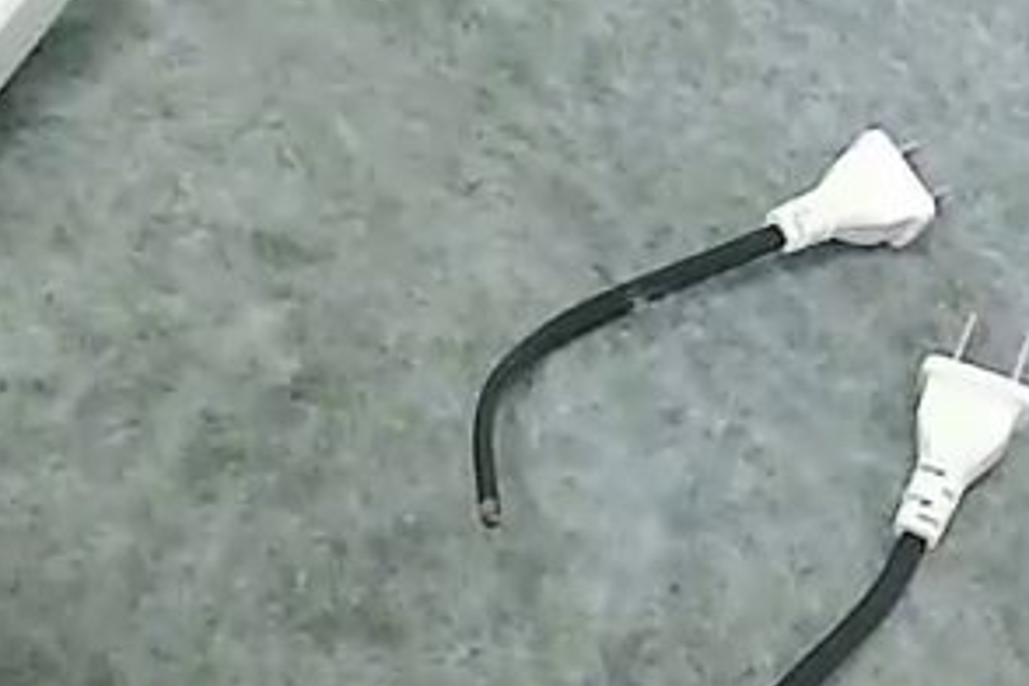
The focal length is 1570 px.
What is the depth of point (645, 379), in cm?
29.8
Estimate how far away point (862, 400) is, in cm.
32.0
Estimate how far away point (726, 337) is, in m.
0.31
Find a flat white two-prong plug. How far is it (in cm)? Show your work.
Location: (967, 421)
Endpoints: (917, 426), (1007, 442)
Apparent size = sqrt((1007 - 917)**2 + (442 - 426)**2) = 91 px
True size ~ 1.8 cm
Depth = focal length * true size / apparent size = 1570 * 1.8 / 91 = 31.1 cm
